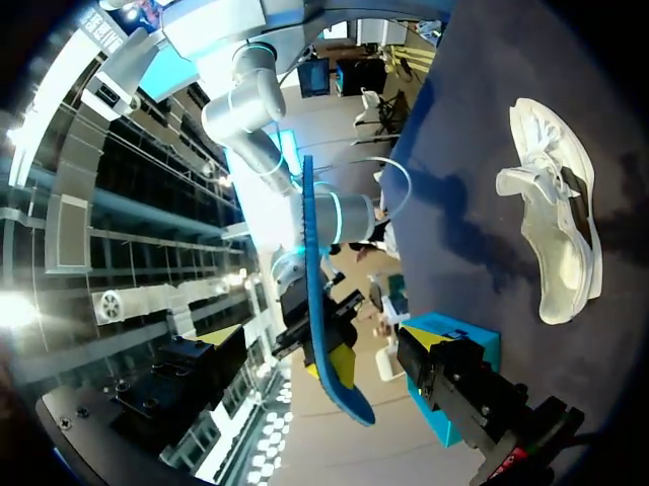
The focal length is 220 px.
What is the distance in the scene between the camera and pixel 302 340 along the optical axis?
0.245m

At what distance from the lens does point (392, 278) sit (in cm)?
220.7

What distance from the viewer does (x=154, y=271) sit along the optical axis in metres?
3.586

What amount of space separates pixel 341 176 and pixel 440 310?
1.899 m

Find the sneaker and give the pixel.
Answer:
(558, 233)

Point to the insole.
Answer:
[313,282]

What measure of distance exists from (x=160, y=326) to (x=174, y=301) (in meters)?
0.707

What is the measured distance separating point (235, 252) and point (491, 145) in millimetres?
7015

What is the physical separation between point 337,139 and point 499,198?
2219 millimetres

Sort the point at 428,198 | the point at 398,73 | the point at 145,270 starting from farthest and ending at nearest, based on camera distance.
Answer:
the point at 145,270 > the point at 398,73 > the point at 428,198

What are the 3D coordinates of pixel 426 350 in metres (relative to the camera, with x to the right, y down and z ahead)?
(0.041, 0.040, 0.070)

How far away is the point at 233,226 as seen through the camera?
5962mm

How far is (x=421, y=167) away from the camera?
59.1 centimetres

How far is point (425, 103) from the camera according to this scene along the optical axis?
43.4 centimetres

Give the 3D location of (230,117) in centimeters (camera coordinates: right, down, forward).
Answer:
(-19.4, -27.7, 36.3)

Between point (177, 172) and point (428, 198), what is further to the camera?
point (177, 172)

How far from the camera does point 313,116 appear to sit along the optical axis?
2200mm

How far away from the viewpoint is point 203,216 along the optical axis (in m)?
5.232

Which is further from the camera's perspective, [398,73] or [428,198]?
[398,73]
